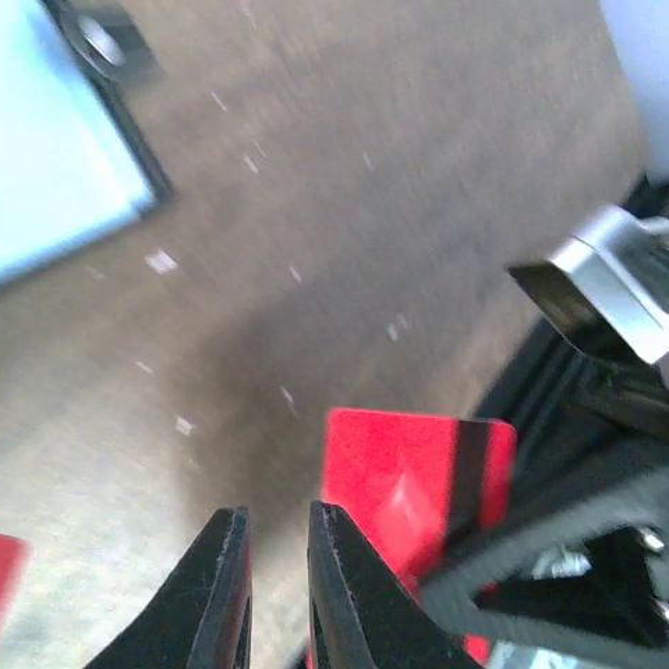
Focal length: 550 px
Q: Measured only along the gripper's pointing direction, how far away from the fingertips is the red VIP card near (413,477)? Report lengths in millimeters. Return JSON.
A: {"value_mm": 56}
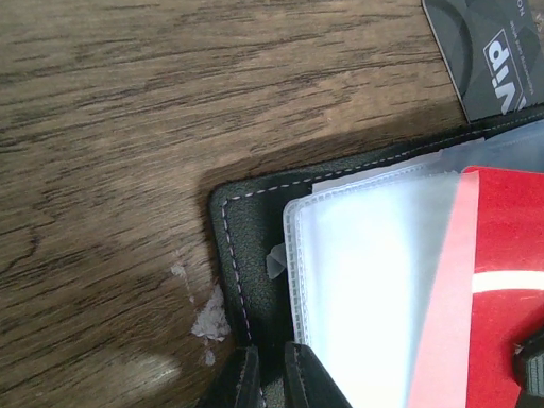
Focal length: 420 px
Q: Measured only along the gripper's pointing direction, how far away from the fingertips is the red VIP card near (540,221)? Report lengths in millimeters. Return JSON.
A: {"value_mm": 26}
